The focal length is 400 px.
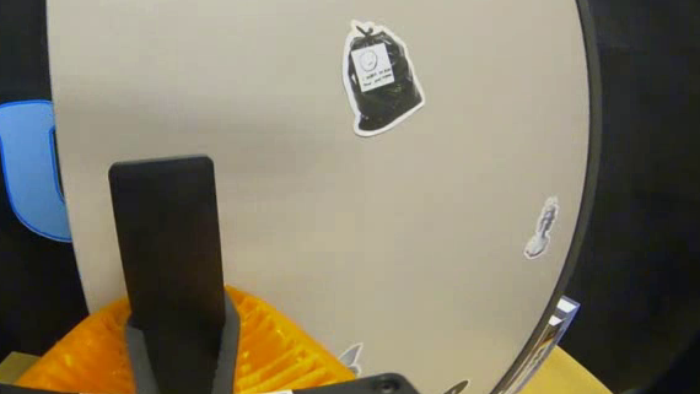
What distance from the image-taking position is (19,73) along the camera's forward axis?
0.454m

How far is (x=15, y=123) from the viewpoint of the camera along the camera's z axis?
1.488ft

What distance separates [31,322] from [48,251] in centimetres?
19.8

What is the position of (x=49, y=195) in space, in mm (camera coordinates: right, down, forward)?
(-443, 16, 486)

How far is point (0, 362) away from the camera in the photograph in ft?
1.857

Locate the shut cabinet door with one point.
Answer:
(300, 31)

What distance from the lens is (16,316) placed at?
54.5 centimetres

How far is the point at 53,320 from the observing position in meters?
0.577

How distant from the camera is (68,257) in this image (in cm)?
55.4

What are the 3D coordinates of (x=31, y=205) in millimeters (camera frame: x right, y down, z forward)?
(-485, 39, 488)

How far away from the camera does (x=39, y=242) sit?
20.84 inches

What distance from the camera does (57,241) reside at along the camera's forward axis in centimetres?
53.9
